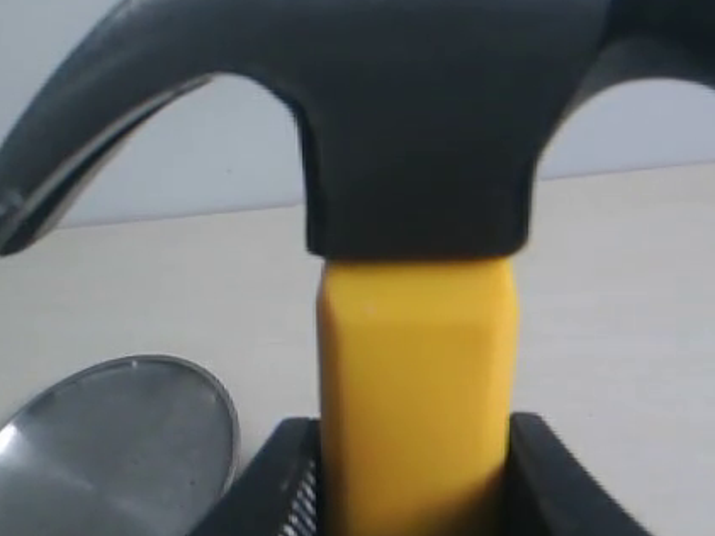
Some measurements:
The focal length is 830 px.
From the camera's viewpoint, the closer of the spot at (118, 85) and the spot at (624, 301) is the spot at (118, 85).
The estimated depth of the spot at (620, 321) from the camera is 55.8 cm.
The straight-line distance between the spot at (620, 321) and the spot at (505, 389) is 48.6 cm.
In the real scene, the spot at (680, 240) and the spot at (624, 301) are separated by 6.8 cm, point to point.
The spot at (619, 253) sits 60.1 cm from the camera.
